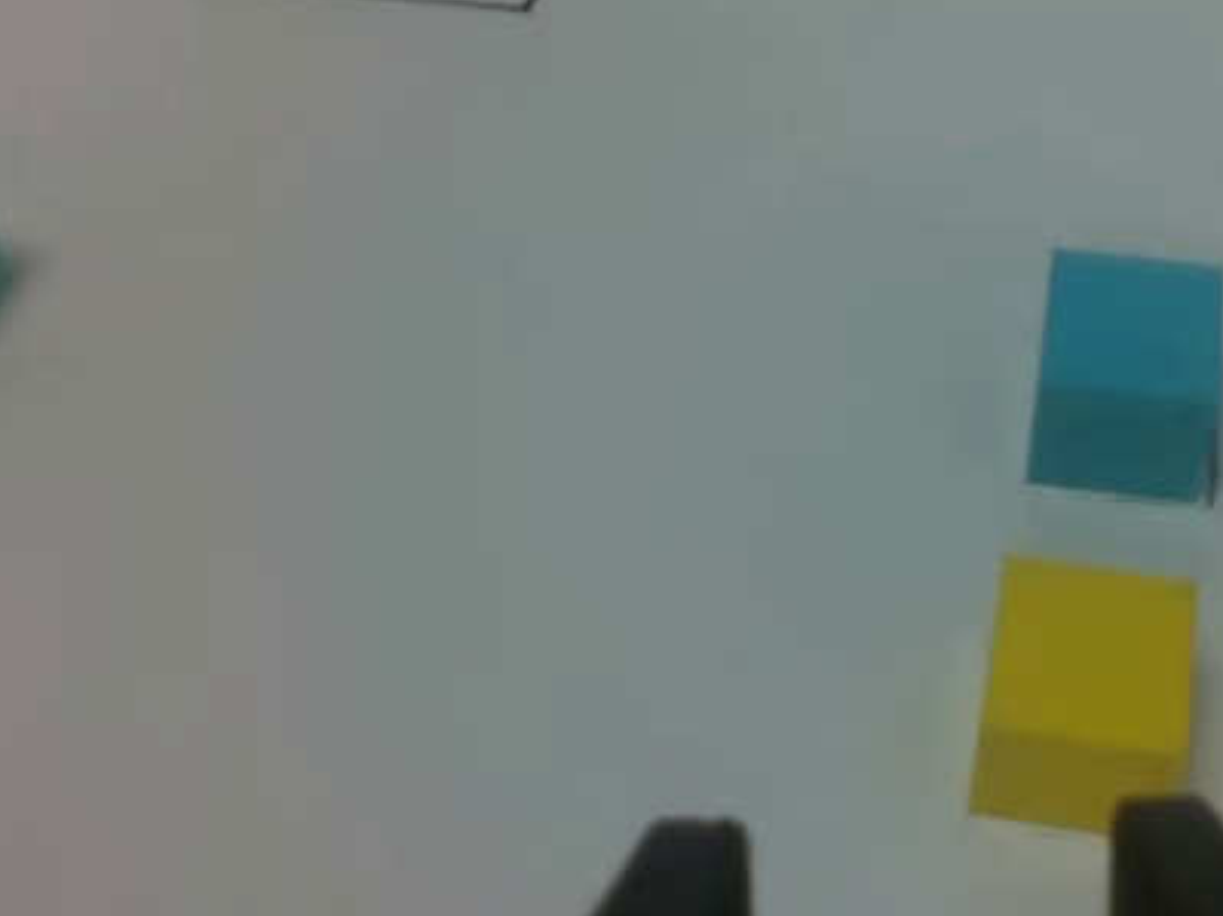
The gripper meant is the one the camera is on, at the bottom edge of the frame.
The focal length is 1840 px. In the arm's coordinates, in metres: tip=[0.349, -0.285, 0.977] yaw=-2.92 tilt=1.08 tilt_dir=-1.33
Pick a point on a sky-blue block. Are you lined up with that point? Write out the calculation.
Sky-blue block: at (1135, 359)
Where the gripper would land if lowered straight down: below the picture
Offset right in the picture ≈ 0.055 m
Offset up in the picture ≈ 0.223 m
Picture right, in the arm's axes = (cos(yaw), sin(yaw)) = (cos(-2.92), sin(-2.92)) = (-0.976, -0.220)
Picture up, in the arm's axes = (-sin(yaw), cos(yaw)) = (0.220, -0.976)
Move = offset right × picture right + offset up × picture up = 0.055 × (-0.976, -0.220) + 0.223 × (0.220, -0.976) = (-0.005, -0.230) m
Target = tip + move = (0.349, -0.285) + (-0.005, -0.230) = (0.344, -0.515) m
Length of the move = √((-0.005)² + (-0.230)²) = 0.230 m
Lined up (within 0.02 m)? 0.230 ≥ 0.02, so no
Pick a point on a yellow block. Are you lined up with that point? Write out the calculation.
Yellow block: at (1086, 706)
Where the gripper would land if lowered straight down: below the picture
Offset right in the picture ≈ 0.037 m
Offset up in the picture ≈ 0.136 m
Picture right, in the arm's axes = (cos(yaw), sin(yaw)) = (cos(-2.92), sin(-2.92)) = (-0.976, -0.220)
Picture up, in the arm's axes = (-sin(yaw), cos(yaw)) = (0.220, -0.976)
Move = offset right × picture right + offset up × picture up = 0.037 × (-0.976, -0.220) + 0.136 × (0.220, -0.976) = (-0.006, -0.141) m
Target = tip + move = (0.349, -0.285) + (-0.006, -0.141) = (0.343, -0.426) m
Length of the move = √((-0.006)² + (-0.141)²) = 0.141 m
Lined up (within 0.02 m)? 0.141 ≥ 0.02, so no
